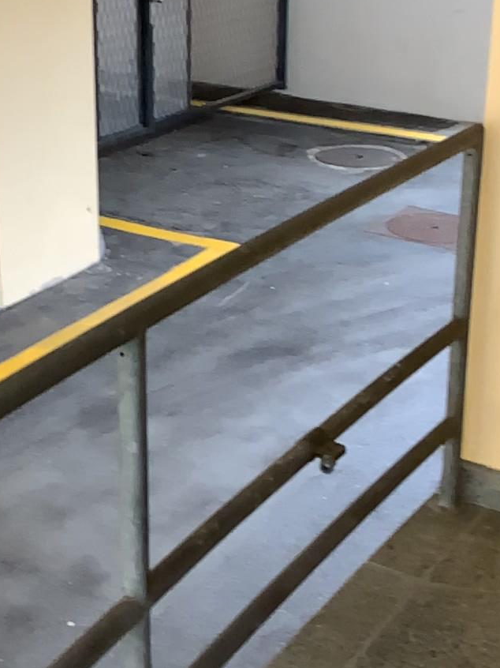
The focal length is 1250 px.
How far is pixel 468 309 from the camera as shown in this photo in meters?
3.02

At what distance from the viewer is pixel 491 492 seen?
3.19 metres

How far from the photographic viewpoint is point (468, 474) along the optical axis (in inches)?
126

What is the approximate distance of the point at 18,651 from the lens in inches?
158

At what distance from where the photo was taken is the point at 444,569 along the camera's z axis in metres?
2.90

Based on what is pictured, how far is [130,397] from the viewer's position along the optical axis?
1836 mm

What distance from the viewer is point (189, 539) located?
6.63 ft
